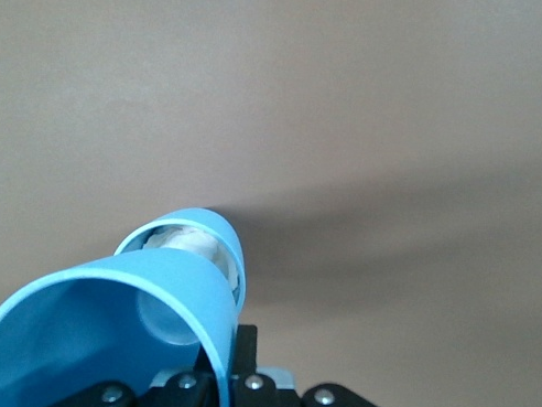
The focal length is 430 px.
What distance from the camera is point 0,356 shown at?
127 millimetres

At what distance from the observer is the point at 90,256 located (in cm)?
34.6

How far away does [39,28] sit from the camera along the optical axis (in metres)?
0.316

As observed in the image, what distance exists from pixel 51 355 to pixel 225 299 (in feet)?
0.218

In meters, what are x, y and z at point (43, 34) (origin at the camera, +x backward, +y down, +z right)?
(-0.317, -0.129, -0.174)

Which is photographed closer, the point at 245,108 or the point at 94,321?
the point at 94,321

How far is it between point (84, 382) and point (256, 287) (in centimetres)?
19.5

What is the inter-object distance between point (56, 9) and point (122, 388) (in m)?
0.307

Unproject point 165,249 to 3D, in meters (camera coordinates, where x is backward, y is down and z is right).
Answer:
(-0.172, 0.019, -0.042)

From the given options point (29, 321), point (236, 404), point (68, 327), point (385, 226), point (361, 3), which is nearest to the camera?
point (236, 404)

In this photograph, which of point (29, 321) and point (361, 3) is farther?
point (361, 3)

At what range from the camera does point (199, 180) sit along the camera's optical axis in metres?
0.339

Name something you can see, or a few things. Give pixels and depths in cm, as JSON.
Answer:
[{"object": "held blue cup", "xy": [105, 355], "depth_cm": 18.6}]

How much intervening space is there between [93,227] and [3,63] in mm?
143

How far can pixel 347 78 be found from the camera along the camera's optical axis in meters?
0.329

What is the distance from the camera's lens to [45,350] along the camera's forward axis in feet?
0.494

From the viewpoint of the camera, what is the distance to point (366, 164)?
340 mm

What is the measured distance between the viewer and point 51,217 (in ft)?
1.114
